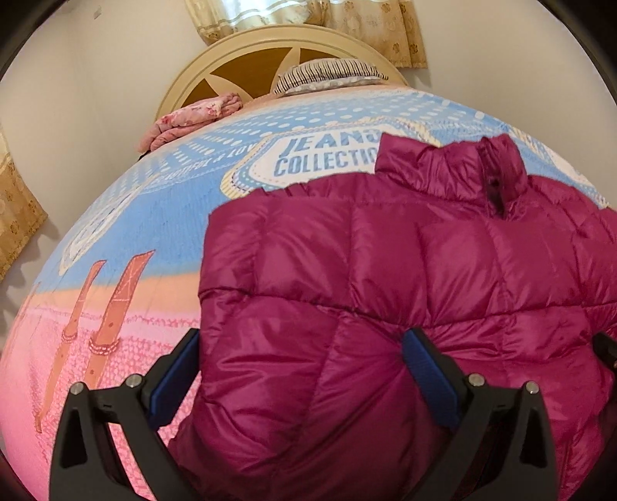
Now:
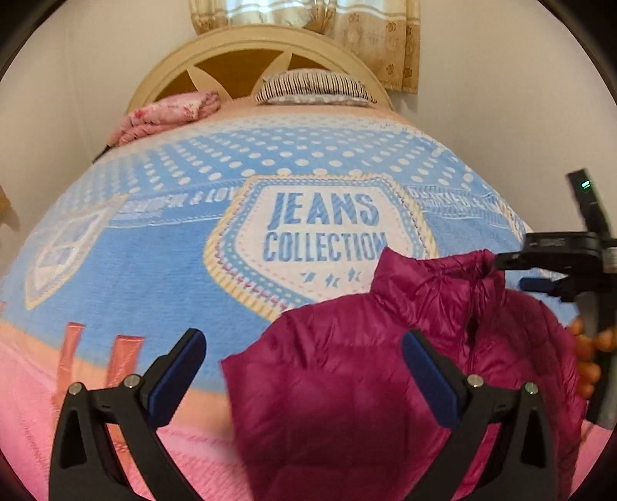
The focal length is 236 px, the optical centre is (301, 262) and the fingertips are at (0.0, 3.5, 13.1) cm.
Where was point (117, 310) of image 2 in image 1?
[138, 242]
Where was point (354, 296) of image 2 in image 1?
[356, 173]
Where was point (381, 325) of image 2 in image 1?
[385, 187]
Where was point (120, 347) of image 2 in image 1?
[132, 264]
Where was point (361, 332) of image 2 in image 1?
[362, 191]
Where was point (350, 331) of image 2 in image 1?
[350, 189]
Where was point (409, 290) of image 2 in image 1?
[411, 159]
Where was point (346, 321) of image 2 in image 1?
[345, 183]
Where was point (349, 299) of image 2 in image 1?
[350, 174]
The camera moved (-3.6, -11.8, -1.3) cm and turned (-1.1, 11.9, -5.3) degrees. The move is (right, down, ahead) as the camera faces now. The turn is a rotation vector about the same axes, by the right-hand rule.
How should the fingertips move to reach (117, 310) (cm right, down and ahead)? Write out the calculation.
In image 1: (138, 242)
Lens distortion: too large to triangulate
Depth by eye ≈ 22.5 cm
Right of the camera ≈ -23.2 cm
Down from the camera ≈ 6.1 cm
Offset = (right, down, depth) − fingertips = (-23.2, 6.1, 22.5) − (0.0, 3.5, 13.1) = (-23.2, 2.6, 9.4) cm
Between the fingers? no
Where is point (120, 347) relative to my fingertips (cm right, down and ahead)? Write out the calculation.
In image 1: (132, 264)
Lens distortion: too large to triangulate
Depth by eye ≈ 19.3 cm
Right of the camera ≈ -20.3 cm
Down from the camera ≈ 9.5 cm
Offset = (right, down, depth) − fingertips = (-20.3, 9.5, 19.3) − (0.0, 3.5, 13.1) = (-20.3, 6.0, 6.2) cm
Between the fingers? no
